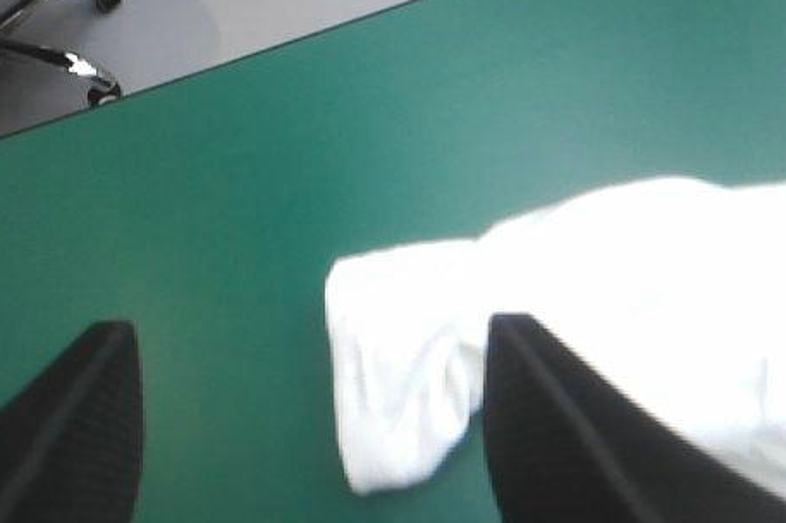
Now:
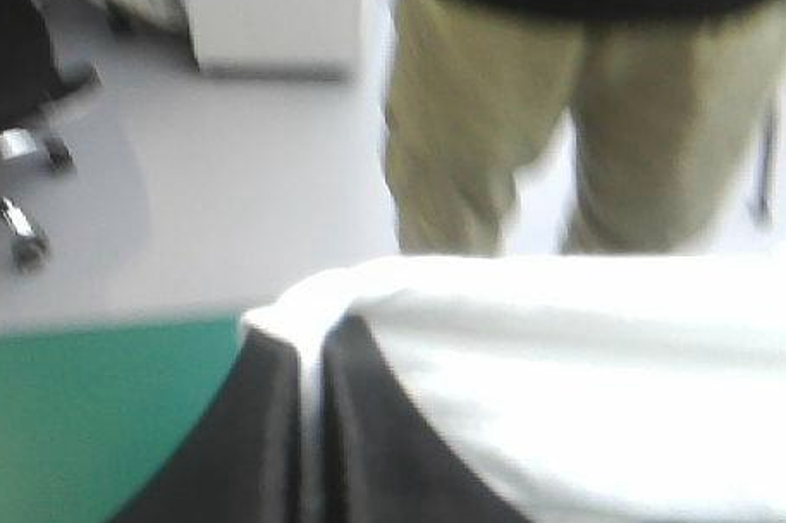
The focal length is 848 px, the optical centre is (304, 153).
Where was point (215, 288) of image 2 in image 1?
hidden
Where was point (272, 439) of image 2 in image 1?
on the gripper
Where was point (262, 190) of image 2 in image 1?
out of view
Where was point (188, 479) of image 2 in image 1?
on the gripper
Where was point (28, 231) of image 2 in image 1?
[88, 70]
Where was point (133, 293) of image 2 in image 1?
hidden
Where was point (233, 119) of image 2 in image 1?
out of view
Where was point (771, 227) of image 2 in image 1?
out of view
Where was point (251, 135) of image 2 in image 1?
out of view
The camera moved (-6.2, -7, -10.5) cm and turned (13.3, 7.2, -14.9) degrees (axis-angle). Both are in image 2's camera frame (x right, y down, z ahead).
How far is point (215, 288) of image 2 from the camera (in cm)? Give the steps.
Match in image 1: hidden, so can't triangulate
Depth ≈ 158.8 cm
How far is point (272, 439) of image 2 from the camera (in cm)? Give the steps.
Match in image 1: it moves with the camera, so can't triangulate
Depth ≈ 8.4 cm
